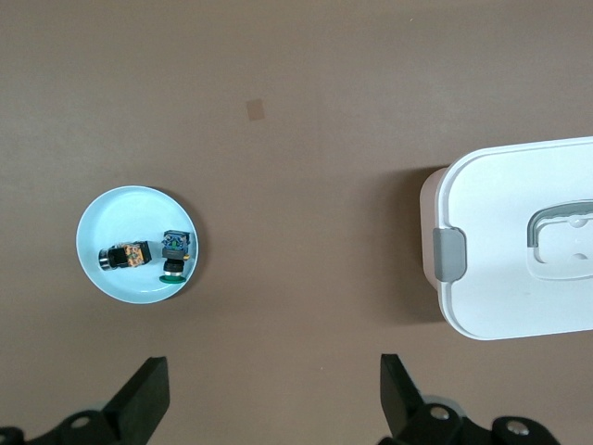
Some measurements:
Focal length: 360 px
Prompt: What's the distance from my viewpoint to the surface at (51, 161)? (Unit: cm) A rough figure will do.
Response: About 54 centimetres

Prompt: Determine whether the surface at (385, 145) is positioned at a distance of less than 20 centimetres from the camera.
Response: Nope

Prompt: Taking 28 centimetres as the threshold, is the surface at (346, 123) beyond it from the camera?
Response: Yep

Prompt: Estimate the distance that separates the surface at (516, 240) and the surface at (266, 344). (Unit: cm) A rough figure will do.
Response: About 40 centimetres

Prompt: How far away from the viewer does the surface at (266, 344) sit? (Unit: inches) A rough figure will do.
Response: About 23 inches

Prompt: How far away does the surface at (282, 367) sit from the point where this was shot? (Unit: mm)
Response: About 601 millimetres

